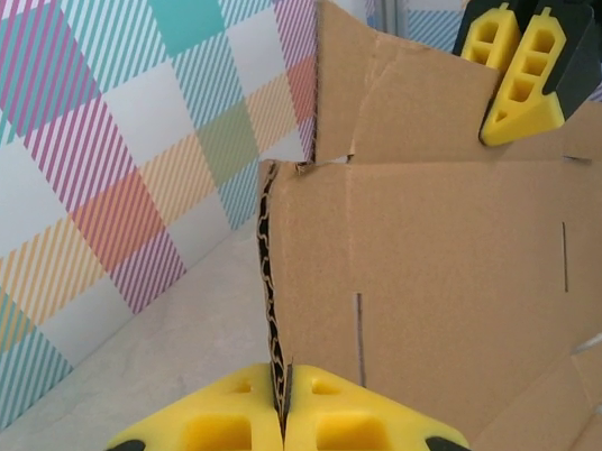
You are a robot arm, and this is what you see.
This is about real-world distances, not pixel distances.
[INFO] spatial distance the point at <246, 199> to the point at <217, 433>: 56.7 centimeters
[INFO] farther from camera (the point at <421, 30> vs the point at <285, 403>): the point at <421, 30>
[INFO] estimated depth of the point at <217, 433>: 6.9 centimeters
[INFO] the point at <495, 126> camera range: 23.0 centimeters
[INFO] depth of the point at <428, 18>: 73.0 centimeters
